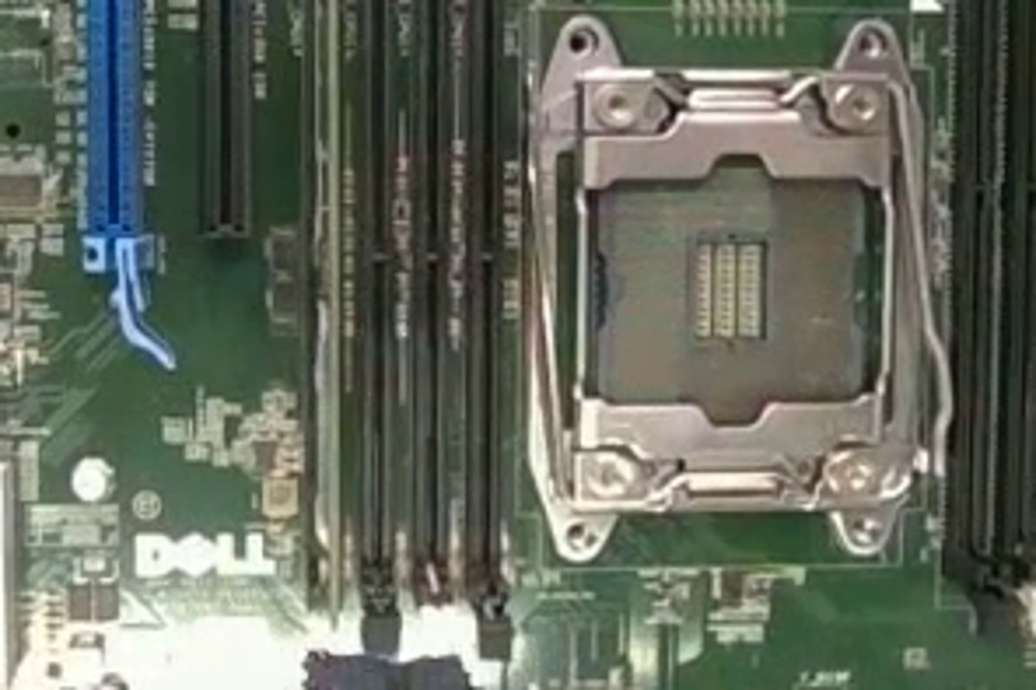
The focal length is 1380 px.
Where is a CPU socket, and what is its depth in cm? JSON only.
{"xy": [736, 348], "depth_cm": 26.6}
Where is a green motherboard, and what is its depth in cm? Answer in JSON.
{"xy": [138, 411], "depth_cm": 26.6}
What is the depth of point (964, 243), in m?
0.267
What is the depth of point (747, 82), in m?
0.263
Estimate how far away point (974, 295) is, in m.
0.268
